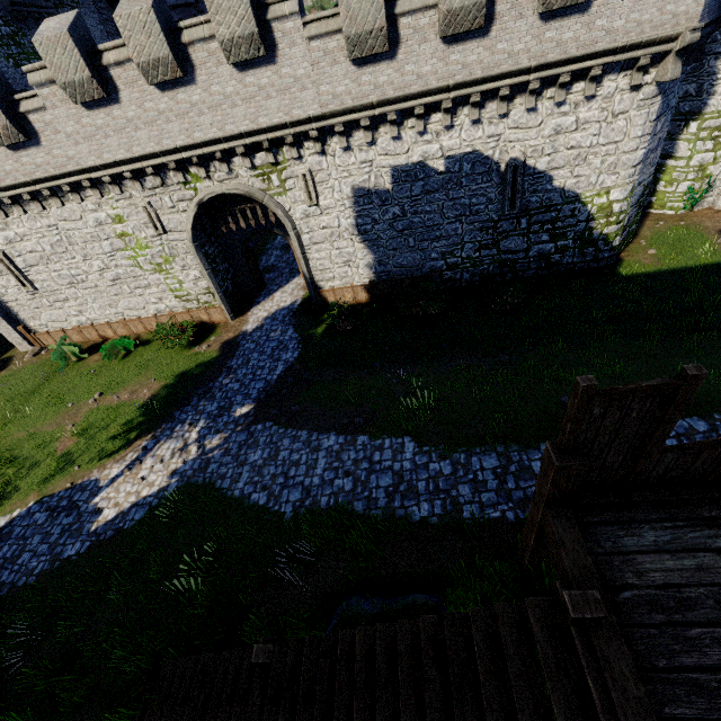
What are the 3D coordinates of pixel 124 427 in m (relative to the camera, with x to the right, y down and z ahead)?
(-9.98, 2.84, 15.25)

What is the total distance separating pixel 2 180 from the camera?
1516 centimetres

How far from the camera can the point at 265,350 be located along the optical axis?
1739 centimetres

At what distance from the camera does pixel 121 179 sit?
15.4m

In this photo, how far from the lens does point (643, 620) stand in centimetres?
388

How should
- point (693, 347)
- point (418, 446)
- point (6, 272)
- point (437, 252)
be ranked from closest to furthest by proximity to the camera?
point (418, 446) → point (693, 347) → point (437, 252) → point (6, 272)

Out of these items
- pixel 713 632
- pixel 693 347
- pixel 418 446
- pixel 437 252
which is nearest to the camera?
pixel 713 632

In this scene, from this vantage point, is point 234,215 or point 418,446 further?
point 234,215

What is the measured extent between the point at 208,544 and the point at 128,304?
15.5m

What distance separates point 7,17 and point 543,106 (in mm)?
32473

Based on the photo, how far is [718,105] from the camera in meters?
16.3

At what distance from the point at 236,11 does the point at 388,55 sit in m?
4.88

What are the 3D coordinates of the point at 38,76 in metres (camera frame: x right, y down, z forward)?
(-11.33, -10.02, 12.70)

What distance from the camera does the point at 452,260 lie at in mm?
17438

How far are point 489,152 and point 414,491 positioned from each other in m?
13.2

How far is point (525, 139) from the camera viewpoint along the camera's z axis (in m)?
14.0

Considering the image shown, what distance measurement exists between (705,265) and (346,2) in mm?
17728

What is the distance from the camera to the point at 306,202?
1567 cm

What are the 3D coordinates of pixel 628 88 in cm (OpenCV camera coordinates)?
(952, -968, 1283)

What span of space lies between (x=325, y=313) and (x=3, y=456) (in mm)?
15228

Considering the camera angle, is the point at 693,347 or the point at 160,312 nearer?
the point at 693,347

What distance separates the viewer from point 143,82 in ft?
41.8

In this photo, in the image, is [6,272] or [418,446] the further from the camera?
[6,272]
